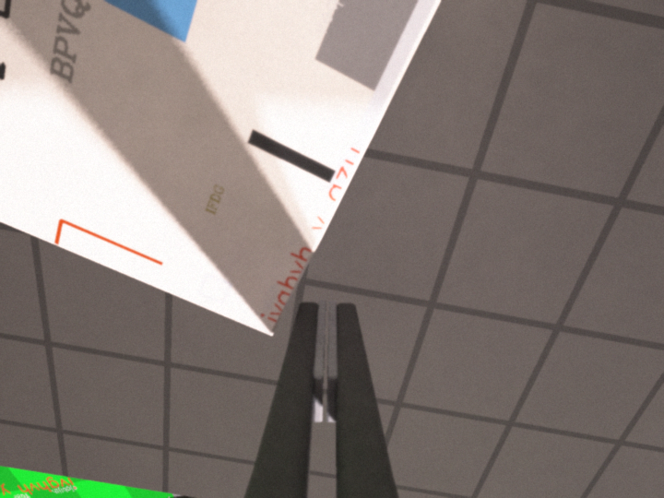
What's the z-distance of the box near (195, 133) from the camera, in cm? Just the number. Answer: 8.0
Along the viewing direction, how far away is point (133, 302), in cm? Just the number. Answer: 15.6
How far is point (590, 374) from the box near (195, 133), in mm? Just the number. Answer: 193
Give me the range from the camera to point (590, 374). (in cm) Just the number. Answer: 16.1
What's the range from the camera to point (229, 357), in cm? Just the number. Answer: 16.5
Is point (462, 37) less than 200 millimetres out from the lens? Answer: Yes
